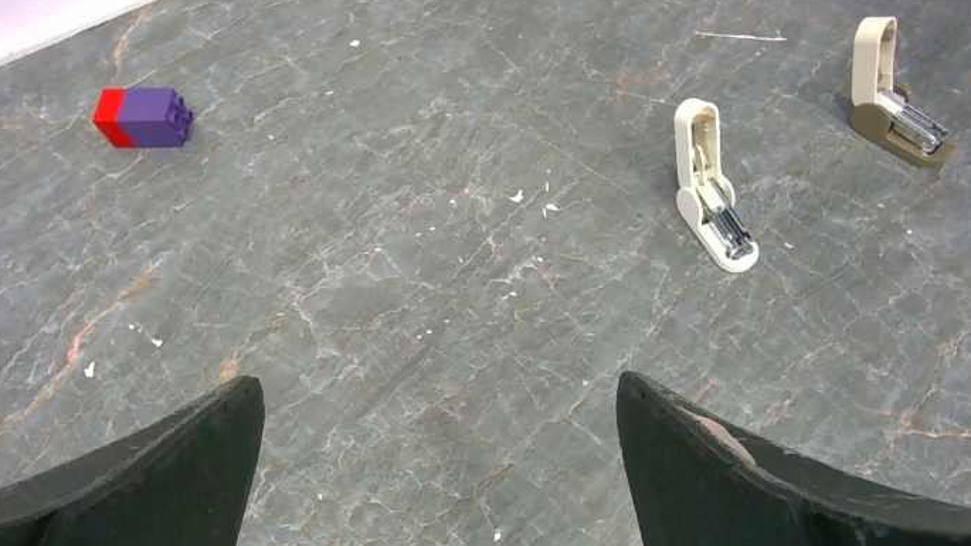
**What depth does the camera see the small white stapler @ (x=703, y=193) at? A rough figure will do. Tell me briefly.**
The small white stapler @ (x=703, y=193) sits about 40 cm away.

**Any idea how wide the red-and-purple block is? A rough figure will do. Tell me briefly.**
About 4 cm across.

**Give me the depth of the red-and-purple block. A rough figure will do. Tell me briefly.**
45 cm from the camera.

